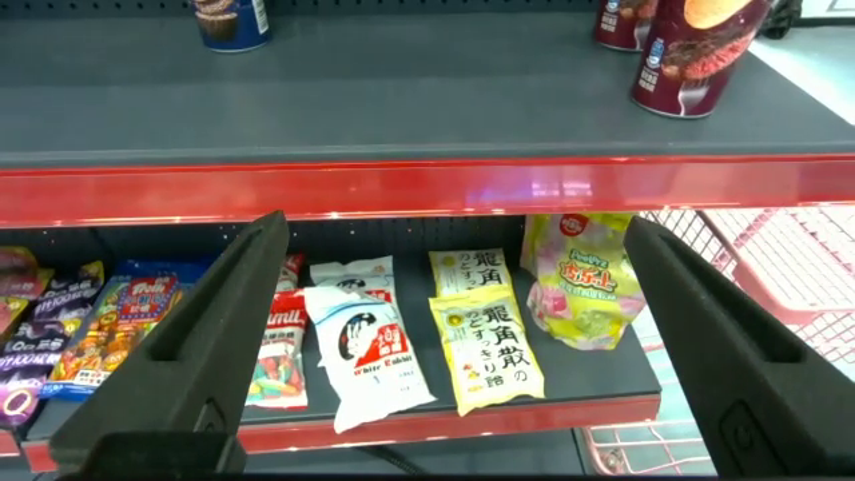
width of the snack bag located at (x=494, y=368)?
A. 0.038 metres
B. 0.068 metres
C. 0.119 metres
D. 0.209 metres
C
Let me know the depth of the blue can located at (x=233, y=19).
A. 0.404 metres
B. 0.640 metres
A
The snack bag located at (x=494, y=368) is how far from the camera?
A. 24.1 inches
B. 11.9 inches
A
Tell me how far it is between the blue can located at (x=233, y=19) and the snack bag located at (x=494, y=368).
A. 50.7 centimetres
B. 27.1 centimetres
A
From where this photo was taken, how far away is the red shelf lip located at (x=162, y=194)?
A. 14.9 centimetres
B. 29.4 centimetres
B
